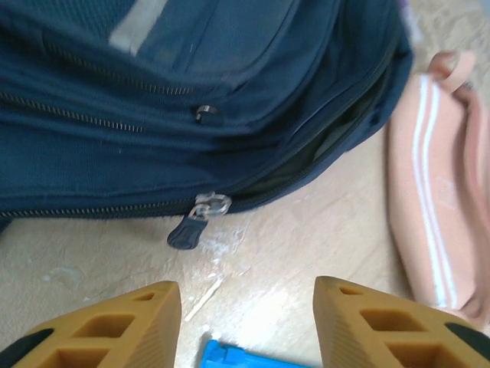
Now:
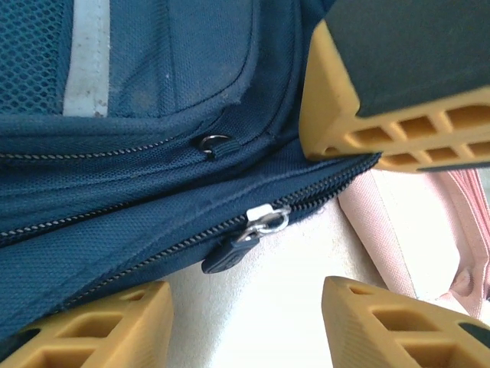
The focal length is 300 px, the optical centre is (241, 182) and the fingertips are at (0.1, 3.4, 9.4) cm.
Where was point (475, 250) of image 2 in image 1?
[487, 285]
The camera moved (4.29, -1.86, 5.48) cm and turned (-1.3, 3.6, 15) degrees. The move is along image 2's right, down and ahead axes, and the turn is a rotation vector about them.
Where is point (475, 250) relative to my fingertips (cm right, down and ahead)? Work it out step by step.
In image 1: (487, 285)
Lens distortion: small
Corrected for the turn = (487, 285) rotated by (1.3, -3.6, -15) degrees = (472, 212)
Shift in y = 212 - 250 = -38 px
Pixels from centre = 212 - 182 = 30 px
Depth = (focal length * move down - pixels from centre * move ahead) / shift = (300 * (-1.86) - 30 * 5.48) / (-38) = (-558 - 164.4) / (-38) = -722.4 / (-38) = 19.0 cm
Right of the camera: about 15.0 cm
Down from the camera: about 4.4 cm
Offset = (right, down, depth) - fingertips = (15.0, 4.4, 19.0) - (0.1, 3.4, 9.4) = (14.9, 1.0, 9.6) cm
Would closing now pinch that exact spot? no
